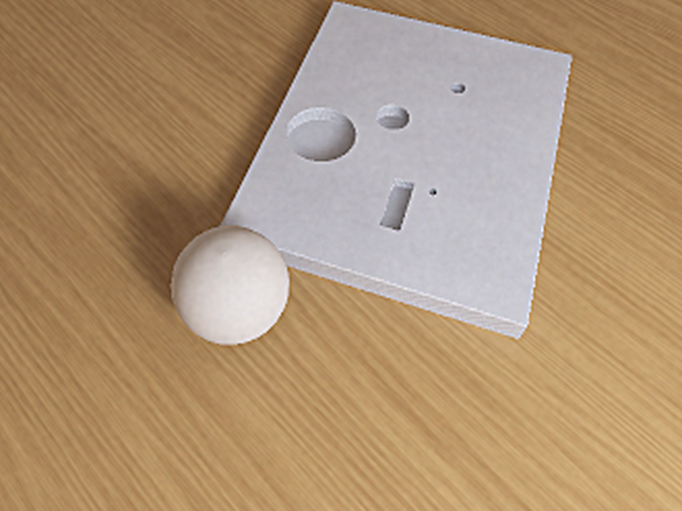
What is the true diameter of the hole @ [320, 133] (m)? 0.042 m
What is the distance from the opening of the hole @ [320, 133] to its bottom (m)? 0.011 m
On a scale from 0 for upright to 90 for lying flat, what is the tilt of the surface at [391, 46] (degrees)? 90 degrees
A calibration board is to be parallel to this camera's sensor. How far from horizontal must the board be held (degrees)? 30 degrees
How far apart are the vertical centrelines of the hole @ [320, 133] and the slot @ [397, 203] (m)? 0.065 m
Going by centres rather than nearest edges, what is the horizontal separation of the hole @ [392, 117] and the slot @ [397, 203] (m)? 0.064 m
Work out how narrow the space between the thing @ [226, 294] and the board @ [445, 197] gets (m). 0.008 m
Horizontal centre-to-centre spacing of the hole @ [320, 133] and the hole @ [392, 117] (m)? 0.046 m
